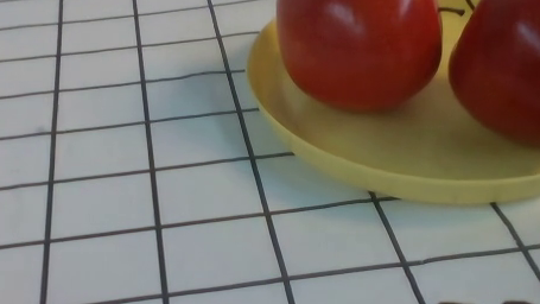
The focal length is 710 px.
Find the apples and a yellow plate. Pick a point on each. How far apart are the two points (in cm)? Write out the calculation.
Apples: at (356, 17), depth ≈ 30.9 cm
Yellow plate: at (404, 159), depth ≈ 33.1 cm
Difference in the image plane ≈ 6.5 cm
Depth difference = 33.1 - 30.9 = 2.2 cm
Total distance = √(difference in the image plane² + depth difference²) = √(6.5² + 2.2²) = 6.9 cm
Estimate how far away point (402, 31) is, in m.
0.309
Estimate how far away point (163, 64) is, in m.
0.408
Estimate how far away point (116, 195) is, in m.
0.327
